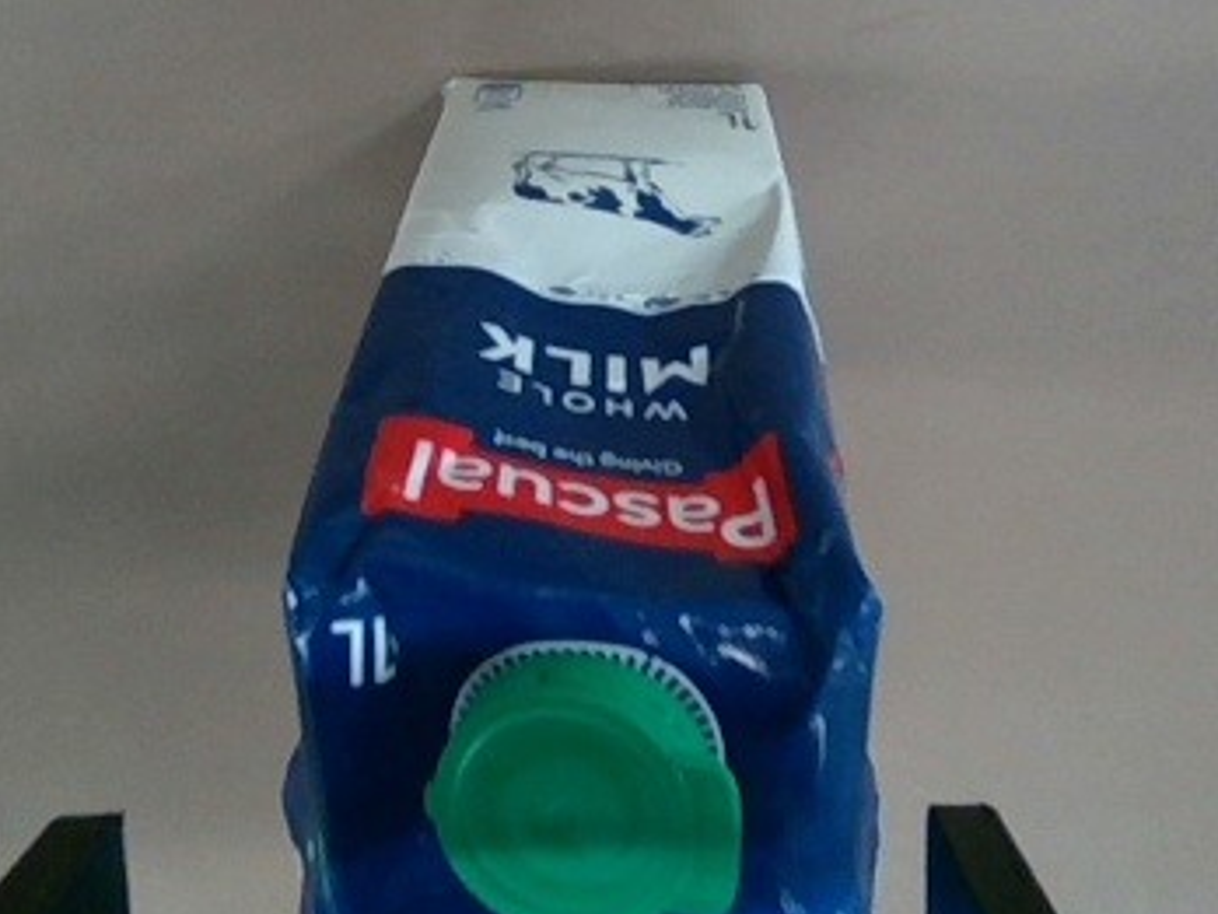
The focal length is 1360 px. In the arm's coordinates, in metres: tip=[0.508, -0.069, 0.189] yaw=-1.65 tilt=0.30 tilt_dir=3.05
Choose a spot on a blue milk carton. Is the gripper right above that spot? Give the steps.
Blue milk carton: at (589, 611)
Spot straight below the gripper: (528, 831)
Error right in the picture: about 0.008 m
Error up in the picture: about 0.028 m
Picture right, in the arm's axes = (cos(yaw), sin(yaw)) = (cos(-1.65), sin(-1.65)) = (-0.079, -0.997)
Picture up, in the arm's axes = (-sin(yaw), cos(yaw)) = (0.997, -0.079)
Move = error right * picture right + error up * picture up = 0.008 * (-0.079, -0.997) + 0.028 * (0.997, -0.079) = (0.027, -0.010) m
Goal = tip + move = (0.508, -0.069) + (0.027, -0.010) = (0.535, -0.079) m
Distance to move = sqrt(0.027^2 + (-0.010)^2) = 0.029 m
Lined up (within 0.02 m)? 0.029 >= 0.02, so no
